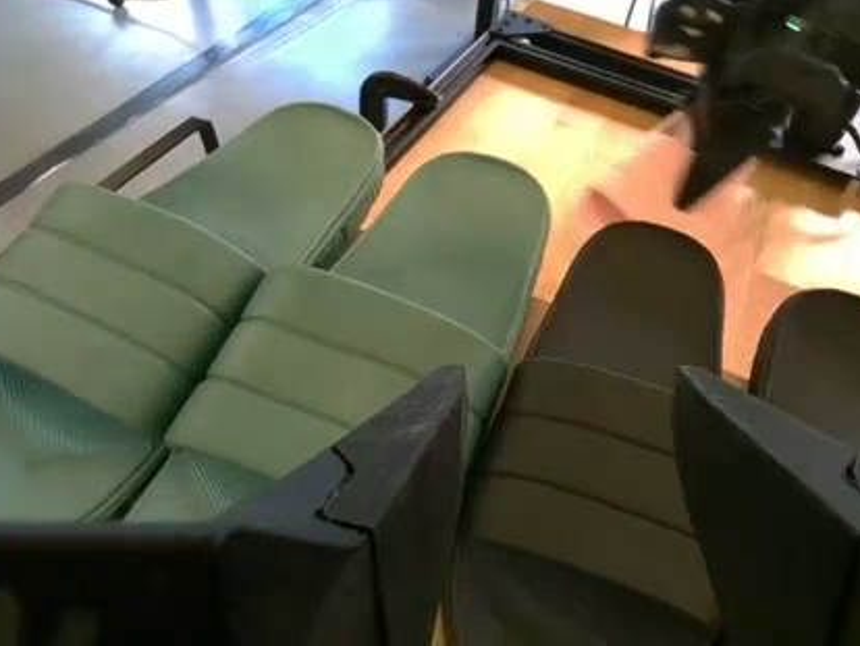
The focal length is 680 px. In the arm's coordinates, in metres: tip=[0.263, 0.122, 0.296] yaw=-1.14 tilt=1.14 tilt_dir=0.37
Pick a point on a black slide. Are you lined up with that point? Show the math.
Black slide: pixel (578, 570)
Going straight down, the gripper lands at: (495, 635)
Error right in the image: about 0.023 m
Error up in the image: about 0.014 m
Image right, in the arm's axes = (cos(yaw), sin(yaw)) = (cos(-1.14), sin(-1.14)) = (0.418, -0.909)
Image up, in the arm's axes = (-sin(yaw), cos(yaw)) = (0.909, 0.418)
Move = error right * image right + error up * image up = 0.023 * (0.418, -0.909) + 0.014 * (0.909, 0.418) = (0.022, -0.015) m
Target = tip + move = (0.263, 0.122) + (0.022, -0.015) = (0.285, 0.107) m
Length of the move = sqrt(0.022^2 + (-0.015)^2) = 0.027 m
Lined up (within 0.02 m)? 0.027 >= 0.02, so no
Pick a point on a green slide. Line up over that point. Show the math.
Green slide: pixel (84, 331)
Going straight down, the gripper lands at: (495, 635)
Error right in the image: about -0.131 m
Error up in the image: about 0.068 m
Image right, in the arm's axes = (cos(yaw), sin(yaw)) = (cos(-1.14), sin(-1.14)) = (0.418, -0.909)
Image up, in the arm's axes = (-sin(yaw), cos(yaw)) = (0.909, 0.418)
Move = error right * image right + error up * image up = -0.131 * (0.418, -0.909) + 0.068 * (0.909, 0.418) = (0.007, 0.148) m
Target = tip + move = (0.263, 0.122) + (0.007, 0.148) = (0.270, 0.270) m
Length of the move = sqrt(0.007^2 + 0.148^2) = 0.148 m
Lined up before the move (within 0.02 m)? 0.148 >= 0.02, so no
